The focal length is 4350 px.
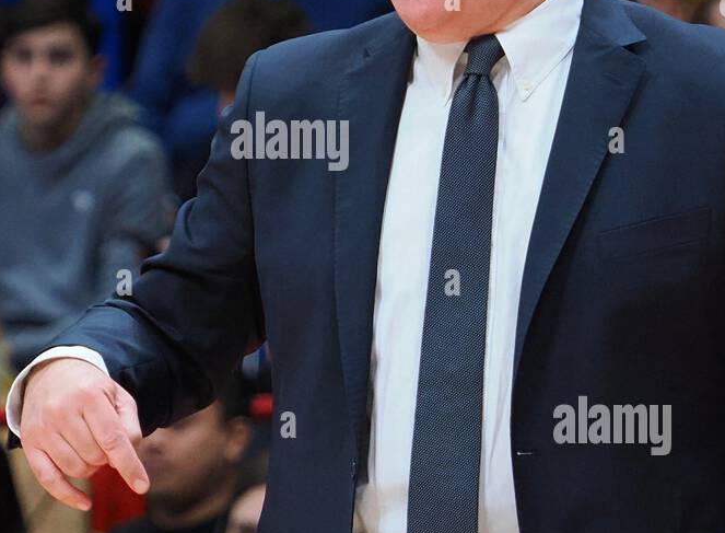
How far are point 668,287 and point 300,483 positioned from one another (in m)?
0.38

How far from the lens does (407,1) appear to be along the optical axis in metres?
3.81

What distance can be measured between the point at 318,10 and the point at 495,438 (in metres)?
5.16

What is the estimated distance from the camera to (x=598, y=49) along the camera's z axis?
3804 mm

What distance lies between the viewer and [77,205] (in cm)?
873

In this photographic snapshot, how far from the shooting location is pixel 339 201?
378 centimetres

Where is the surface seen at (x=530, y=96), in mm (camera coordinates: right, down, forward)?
(148, -149, 3825)

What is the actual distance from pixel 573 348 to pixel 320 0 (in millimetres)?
5239

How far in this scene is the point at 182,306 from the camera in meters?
3.90

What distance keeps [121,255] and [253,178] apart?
4658 mm

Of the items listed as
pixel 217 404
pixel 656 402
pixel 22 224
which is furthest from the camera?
pixel 22 224

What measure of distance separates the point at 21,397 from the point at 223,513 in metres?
3.57

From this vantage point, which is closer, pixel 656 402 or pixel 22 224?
pixel 656 402

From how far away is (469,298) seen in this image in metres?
3.67

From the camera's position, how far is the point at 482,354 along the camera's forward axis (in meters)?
3.64

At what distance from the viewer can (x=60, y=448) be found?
136 inches

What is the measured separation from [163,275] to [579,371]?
1.62 feet

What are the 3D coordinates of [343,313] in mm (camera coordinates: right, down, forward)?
(-16, 40, 3708)

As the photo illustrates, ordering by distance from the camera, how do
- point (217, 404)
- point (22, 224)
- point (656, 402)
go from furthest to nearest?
point (22, 224)
point (217, 404)
point (656, 402)

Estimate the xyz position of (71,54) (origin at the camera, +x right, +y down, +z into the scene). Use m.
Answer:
(-0.60, -0.44, 8.95)

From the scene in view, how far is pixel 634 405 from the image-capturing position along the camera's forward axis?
3.57 metres

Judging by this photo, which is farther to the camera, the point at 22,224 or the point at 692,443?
the point at 22,224
